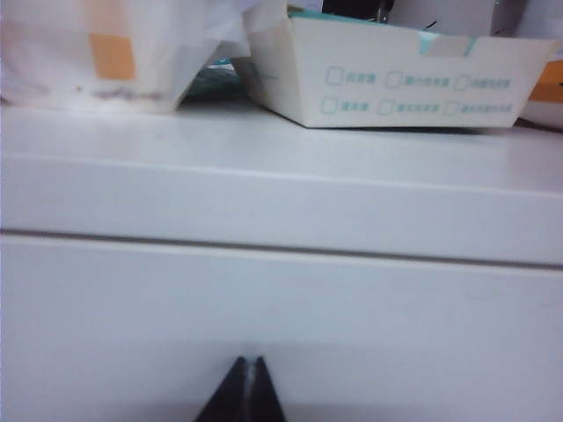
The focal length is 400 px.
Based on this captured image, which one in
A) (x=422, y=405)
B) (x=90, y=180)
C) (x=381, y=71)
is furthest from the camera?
(x=381, y=71)

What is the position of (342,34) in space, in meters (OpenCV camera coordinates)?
(0.019, -0.063, 0.142)

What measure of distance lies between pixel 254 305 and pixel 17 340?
57 millimetres

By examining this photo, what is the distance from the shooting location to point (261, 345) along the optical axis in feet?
0.33

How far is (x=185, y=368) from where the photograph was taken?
0.10m

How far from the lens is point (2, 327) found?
9.3cm

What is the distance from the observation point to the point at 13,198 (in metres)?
0.08

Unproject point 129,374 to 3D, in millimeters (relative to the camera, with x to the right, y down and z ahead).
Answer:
(-40, 41, 101)

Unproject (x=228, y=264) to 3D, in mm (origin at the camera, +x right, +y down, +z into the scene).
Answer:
(-14, 12, 90)

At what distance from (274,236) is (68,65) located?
99 millimetres

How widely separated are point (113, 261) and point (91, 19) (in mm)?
88

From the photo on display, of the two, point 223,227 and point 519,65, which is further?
point 519,65

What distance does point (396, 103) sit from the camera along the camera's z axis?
0.15m

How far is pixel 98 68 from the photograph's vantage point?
135mm

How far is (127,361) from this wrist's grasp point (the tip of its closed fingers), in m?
0.03

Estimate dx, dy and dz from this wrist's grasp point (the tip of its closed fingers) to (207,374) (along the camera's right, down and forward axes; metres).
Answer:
(-0.011, 0.003, 0.007)

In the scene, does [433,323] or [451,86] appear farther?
[451,86]

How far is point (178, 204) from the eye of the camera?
8.3cm

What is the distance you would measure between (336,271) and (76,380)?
0.07 m

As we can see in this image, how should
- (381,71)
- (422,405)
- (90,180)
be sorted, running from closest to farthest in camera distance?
(90,180) → (422,405) → (381,71)

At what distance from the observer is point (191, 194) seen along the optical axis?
3.24 inches

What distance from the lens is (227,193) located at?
83 millimetres

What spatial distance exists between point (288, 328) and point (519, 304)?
0.06 m

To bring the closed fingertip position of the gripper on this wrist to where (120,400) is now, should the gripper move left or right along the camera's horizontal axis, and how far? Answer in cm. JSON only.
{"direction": "left", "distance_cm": 3.5}

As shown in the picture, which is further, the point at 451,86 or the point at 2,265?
the point at 451,86

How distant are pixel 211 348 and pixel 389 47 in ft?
0.39
